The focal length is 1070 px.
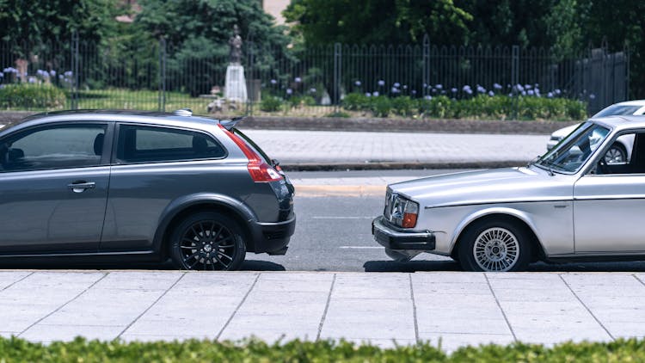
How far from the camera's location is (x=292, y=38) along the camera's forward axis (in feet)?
193

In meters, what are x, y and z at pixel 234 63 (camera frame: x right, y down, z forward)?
(-3.15, -4.23, 38.16)

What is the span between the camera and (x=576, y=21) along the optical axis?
47344mm

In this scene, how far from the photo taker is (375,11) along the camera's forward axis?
45.4 m

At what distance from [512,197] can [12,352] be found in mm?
5078

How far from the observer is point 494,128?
32.7 m

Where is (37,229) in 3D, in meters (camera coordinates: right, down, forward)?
(-2.50, 0.42, 9.37)

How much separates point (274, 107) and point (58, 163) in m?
24.5

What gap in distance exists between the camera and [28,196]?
367 inches

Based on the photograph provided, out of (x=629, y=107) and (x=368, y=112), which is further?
(x=368, y=112)

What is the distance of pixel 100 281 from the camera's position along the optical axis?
8492 millimetres

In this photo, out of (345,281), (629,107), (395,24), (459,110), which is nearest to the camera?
(345,281)

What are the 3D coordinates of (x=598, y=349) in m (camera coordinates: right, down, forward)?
(1.38, 0.84, 5.34)

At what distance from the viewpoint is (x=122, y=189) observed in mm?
9336

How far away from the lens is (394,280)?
8.65 m

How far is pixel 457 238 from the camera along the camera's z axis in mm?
9344

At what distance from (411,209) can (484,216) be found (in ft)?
2.10

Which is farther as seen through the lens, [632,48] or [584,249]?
[632,48]

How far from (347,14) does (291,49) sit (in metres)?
8.93

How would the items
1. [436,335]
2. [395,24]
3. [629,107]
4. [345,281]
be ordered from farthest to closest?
1. [395,24]
2. [629,107]
3. [345,281]
4. [436,335]

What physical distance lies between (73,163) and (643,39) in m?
39.4

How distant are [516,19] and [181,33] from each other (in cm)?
2012

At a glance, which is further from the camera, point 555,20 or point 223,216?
point 555,20
